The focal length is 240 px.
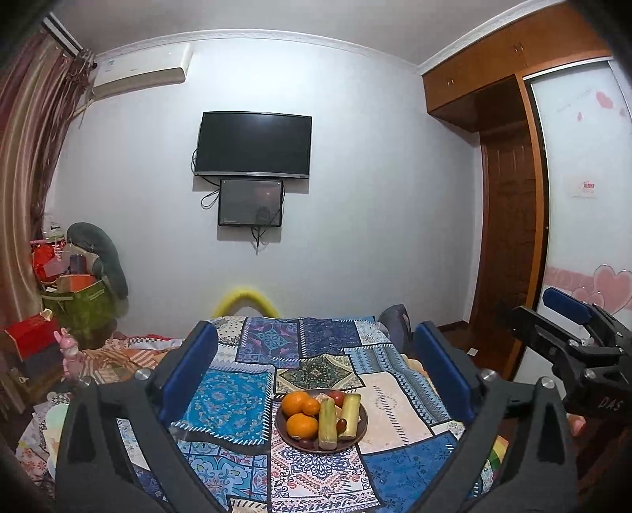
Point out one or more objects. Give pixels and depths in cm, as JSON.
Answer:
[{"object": "patchwork blue cloth", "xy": [233, 399], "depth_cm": 46.9}, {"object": "round brown plate", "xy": [362, 432], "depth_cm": 38.0}]

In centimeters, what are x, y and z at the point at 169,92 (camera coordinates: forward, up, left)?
(118.6, 114.3, 104.1)

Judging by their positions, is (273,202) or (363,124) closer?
(273,202)

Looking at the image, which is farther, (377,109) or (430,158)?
(430,158)

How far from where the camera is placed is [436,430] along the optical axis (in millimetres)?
374

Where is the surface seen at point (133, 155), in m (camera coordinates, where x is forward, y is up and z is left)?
(1.197, 0.672, 1.248)

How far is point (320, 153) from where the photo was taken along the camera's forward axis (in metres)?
1.54

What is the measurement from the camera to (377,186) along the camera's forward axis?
5.484ft

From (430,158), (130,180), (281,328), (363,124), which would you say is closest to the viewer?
(281,328)

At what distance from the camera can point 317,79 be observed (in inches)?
56.90

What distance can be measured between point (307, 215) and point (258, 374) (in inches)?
45.14

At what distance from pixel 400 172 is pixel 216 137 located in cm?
133.2

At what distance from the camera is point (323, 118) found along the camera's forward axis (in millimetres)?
1504

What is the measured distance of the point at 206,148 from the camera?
1.28 m

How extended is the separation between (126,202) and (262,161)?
976 mm

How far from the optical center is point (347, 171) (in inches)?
63.04

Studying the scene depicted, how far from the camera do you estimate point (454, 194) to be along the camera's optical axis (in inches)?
73.92

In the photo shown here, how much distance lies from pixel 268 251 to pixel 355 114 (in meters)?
1.17
